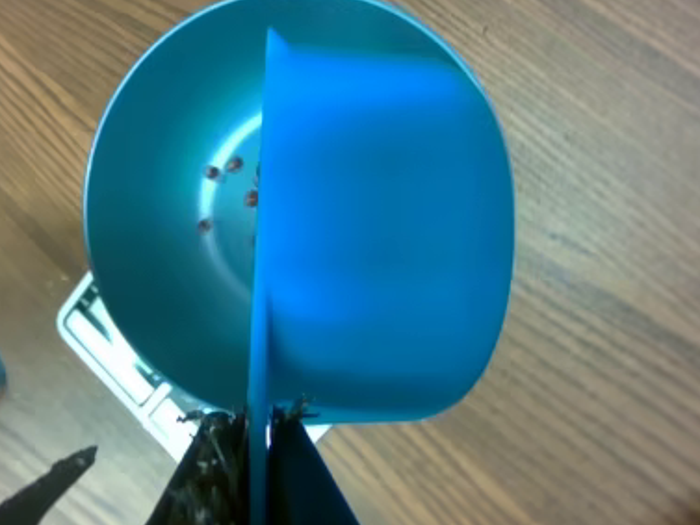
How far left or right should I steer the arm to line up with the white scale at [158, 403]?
6.1 centimeters left
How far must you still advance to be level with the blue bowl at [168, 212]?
19.4 centimeters
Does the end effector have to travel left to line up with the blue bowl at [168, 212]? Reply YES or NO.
YES
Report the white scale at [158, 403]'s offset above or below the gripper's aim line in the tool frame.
15.5 centimeters down
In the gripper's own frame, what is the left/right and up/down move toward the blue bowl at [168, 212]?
4.9 centimeters left, 4.3 centimeters down
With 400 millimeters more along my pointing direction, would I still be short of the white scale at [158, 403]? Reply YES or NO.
NO
